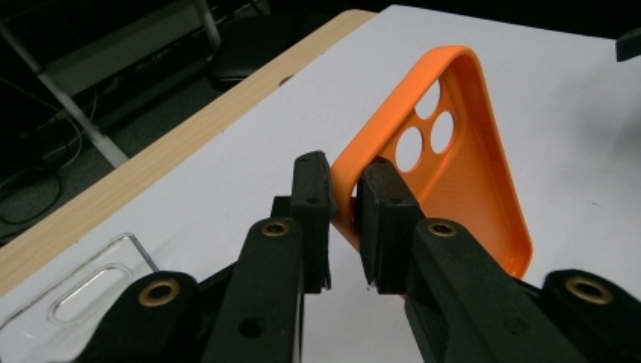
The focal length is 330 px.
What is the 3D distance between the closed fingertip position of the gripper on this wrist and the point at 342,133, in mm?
277

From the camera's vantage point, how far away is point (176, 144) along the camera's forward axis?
0.445 metres

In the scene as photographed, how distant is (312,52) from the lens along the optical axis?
55.3cm

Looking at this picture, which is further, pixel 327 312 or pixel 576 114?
pixel 576 114

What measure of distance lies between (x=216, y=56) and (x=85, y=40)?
35.22 inches

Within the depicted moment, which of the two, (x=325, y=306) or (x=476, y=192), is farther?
(x=325, y=306)

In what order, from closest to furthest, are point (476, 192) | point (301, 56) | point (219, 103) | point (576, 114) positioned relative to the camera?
point (476, 192), point (576, 114), point (219, 103), point (301, 56)

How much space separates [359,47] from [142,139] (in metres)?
1.312

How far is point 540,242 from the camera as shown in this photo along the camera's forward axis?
26.4 cm

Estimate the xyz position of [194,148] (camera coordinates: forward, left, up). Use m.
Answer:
(0.432, 0.166, 0.044)

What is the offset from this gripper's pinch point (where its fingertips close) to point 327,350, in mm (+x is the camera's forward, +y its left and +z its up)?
(126, 5, -120)

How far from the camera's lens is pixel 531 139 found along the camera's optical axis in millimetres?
334

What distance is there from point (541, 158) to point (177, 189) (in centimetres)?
38.1

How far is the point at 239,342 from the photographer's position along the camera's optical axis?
4.7 centimetres

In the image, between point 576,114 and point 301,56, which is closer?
point 576,114

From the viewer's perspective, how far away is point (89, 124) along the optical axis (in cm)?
142.0

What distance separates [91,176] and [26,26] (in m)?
0.640

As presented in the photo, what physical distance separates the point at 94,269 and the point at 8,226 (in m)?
1.403

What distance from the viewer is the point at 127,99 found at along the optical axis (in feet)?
5.697

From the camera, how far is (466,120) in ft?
0.394

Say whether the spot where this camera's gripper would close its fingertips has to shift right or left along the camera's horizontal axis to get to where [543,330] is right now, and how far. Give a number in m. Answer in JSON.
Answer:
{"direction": "right", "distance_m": 0.023}

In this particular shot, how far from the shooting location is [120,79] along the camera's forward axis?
186.2 cm

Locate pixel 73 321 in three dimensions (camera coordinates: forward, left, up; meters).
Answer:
(0.279, 0.212, -0.120)

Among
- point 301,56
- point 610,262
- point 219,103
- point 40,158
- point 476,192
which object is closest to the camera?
point 476,192

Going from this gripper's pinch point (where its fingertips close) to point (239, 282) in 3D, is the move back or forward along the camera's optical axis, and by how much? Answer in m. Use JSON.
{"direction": "back", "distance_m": 0.054}

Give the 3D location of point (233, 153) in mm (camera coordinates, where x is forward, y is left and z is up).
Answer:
(389, 103, 34)

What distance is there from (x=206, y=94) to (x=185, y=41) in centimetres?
59.2
